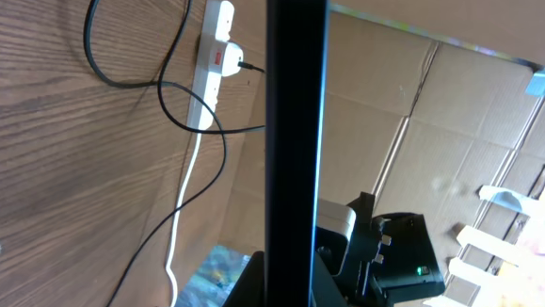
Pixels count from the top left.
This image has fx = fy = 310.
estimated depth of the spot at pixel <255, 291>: 6.9 centimetres
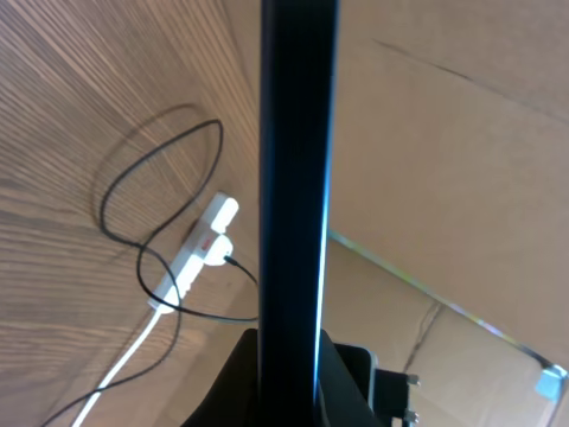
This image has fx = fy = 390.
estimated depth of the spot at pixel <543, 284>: 53.5 centimetres
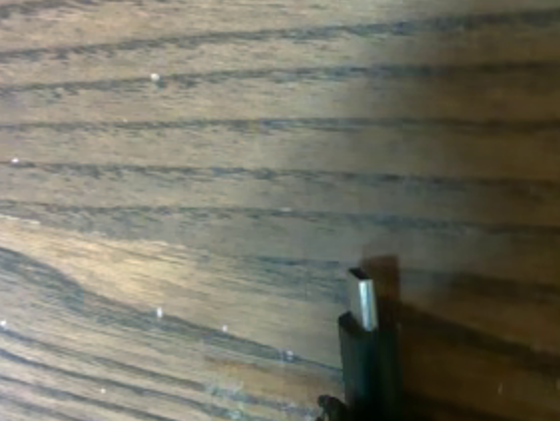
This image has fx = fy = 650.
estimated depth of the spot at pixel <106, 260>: 11.5 centimetres
